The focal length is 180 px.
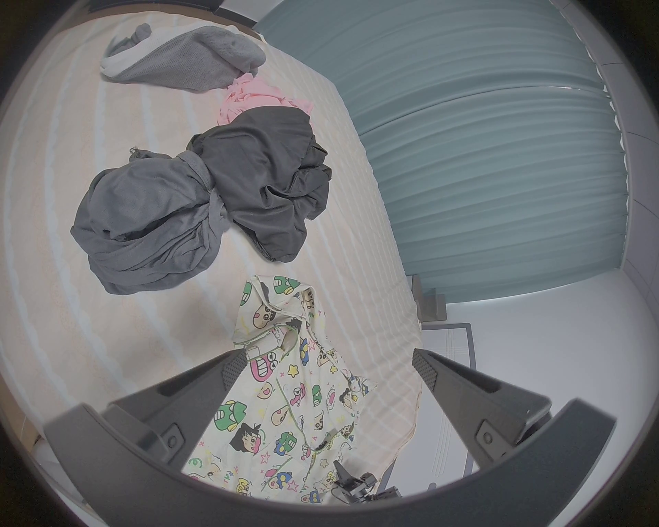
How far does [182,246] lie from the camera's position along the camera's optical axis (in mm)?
173

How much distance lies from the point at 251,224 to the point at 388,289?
0.739m

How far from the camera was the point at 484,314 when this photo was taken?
1.203 meters

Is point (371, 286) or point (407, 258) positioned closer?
point (371, 286)

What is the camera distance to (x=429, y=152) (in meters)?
1.028

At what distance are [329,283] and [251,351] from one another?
0.251 metres

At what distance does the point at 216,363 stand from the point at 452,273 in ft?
5.889

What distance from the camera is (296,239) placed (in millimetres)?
277

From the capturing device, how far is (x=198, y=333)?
0.607 ft

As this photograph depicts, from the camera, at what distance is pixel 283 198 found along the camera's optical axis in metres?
0.268

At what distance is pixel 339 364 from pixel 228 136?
19.96 inches

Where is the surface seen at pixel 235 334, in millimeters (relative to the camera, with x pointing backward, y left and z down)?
(-228, 134, 101)

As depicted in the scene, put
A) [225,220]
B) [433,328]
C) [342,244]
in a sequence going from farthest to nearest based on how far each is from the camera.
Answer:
1. [433,328]
2. [342,244]
3. [225,220]

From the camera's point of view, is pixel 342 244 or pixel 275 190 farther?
pixel 342 244

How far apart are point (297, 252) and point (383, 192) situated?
1.281 m

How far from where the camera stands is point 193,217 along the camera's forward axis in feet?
0.582

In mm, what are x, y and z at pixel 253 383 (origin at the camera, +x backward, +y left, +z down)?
(-206, 104, 167)

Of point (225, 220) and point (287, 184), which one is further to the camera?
point (287, 184)

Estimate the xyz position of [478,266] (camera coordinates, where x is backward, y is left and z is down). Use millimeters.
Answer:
(-1263, -1302, 25)

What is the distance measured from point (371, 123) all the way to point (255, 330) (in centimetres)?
144.3

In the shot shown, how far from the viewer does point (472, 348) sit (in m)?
1.006

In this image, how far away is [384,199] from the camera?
1362mm

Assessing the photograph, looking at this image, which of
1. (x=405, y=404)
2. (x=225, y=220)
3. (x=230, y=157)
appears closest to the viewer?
(x=230, y=157)
